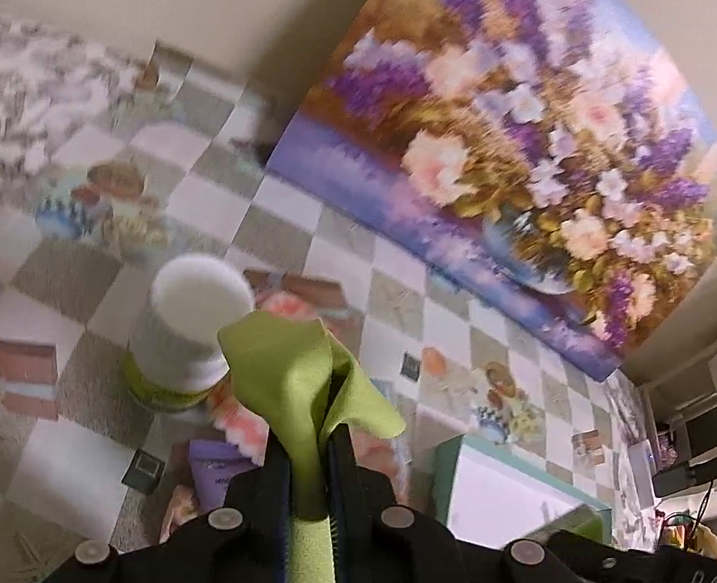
Q: Looking at this photo, is the spot at pixel x=169, y=493 or the spot at pixel x=576, y=30 farther from where the picture was taken?
A: Looking at the spot at pixel x=169, y=493 and the spot at pixel x=576, y=30, the one further back is the spot at pixel x=576, y=30.
Q: Estimate the distance from the camera to the spot at pixel x=322, y=149.
A: Along the camera's viewing axis, the spot at pixel x=322, y=149 is 41.2 centimetres out.
Q: Let me check the distance from the spot at pixel x=169, y=493 to the spot at pixel x=260, y=234.
A: Measured in 3D, the distance from the spot at pixel x=169, y=493 to the spot at pixel x=260, y=234 is 23.3 centimetres.
Q: The spot at pixel x=632, y=513 and the spot at pixel x=260, y=234: which is further from the camera?
A: Between the spot at pixel x=632, y=513 and the spot at pixel x=260, y=234, the greater distance from the camera belongs to the spot at pixel x=632, y=513.
Q: What is the depth value of the spot at pixel x=407, y=62?
A: The distance between the lens and the spot at pixel x=407, y=62 is 36.6 centimetres.
Q: How far apart are the spot at pixel x=576, y=30 and the spot at pixel x=407, y=62 in real space, point to point?
A: The actual distance between the spot at pixel x=576, y=30 and the spot at pixel x=407, y=62 is close to 19.1 centimetres.
Q: What's the distance to the spot at pixel x=11, y=268 from the camera position?
A: The camera is separated from the spot at pixel x=11, y=268 by 22.2 centimetres.
